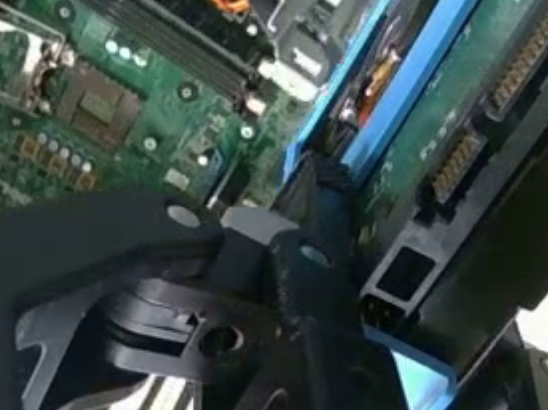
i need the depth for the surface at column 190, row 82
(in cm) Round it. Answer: Depth: 44cm.
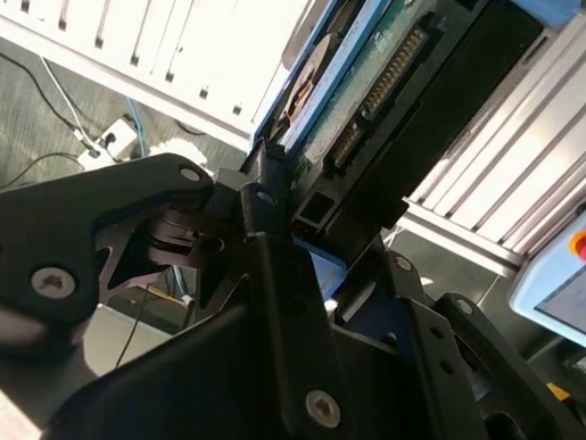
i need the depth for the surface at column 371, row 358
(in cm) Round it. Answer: Depth: 9cm.
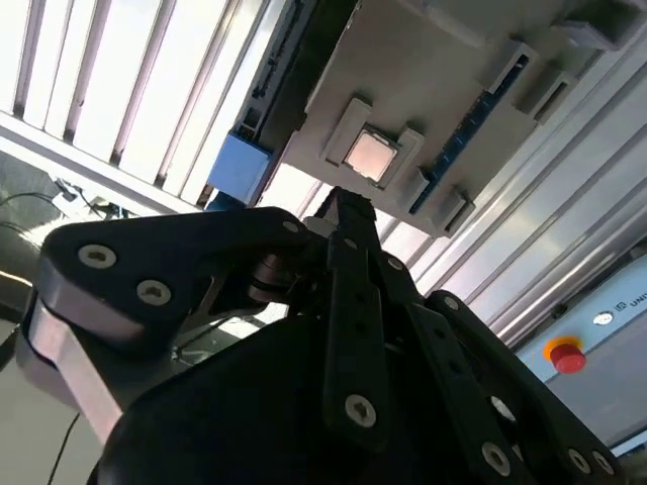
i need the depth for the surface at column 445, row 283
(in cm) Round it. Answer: Depth: 40cm.
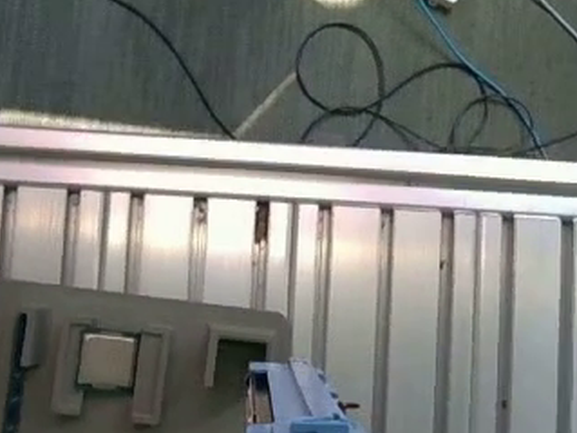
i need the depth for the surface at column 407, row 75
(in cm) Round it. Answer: Depth: 137cm.
